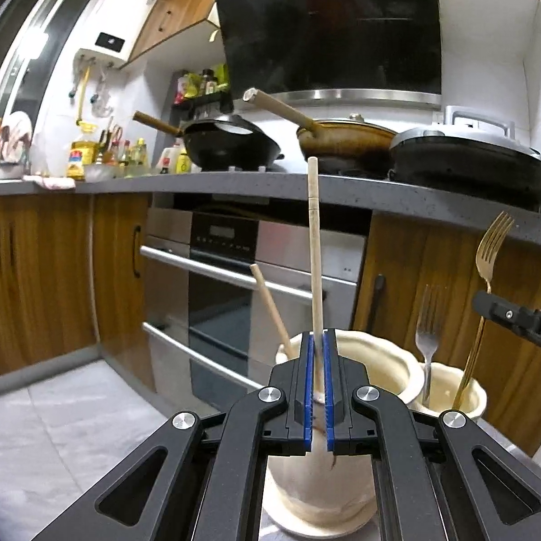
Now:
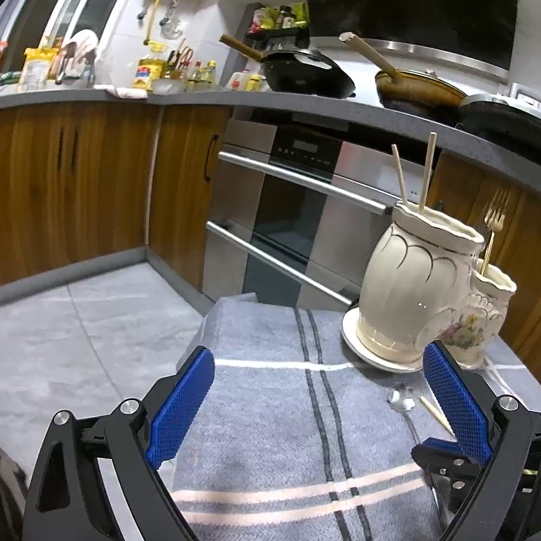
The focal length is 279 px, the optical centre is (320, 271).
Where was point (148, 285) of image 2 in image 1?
[105, 385]
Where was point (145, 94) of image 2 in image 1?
[73, 184]
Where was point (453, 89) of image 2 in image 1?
[381, 130]
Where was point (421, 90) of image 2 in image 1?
[344, 139]
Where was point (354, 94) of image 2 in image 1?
[281, 155]
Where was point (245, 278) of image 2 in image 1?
[192, 380]
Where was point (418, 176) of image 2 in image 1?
[349, 248]
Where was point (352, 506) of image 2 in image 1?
out of view
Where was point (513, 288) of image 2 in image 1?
[481, 407]
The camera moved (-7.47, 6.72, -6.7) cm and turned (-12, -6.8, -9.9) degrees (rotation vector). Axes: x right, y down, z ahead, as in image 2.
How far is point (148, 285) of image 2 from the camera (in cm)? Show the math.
In image 1: (105, 385)
Lens distortion: too large to triangulate
Depth: about 102.3 cm
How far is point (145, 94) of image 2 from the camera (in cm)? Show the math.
In image 1: (73, 184)
Lens distortion: too large to triangulate
Depth: about 73.1 cm
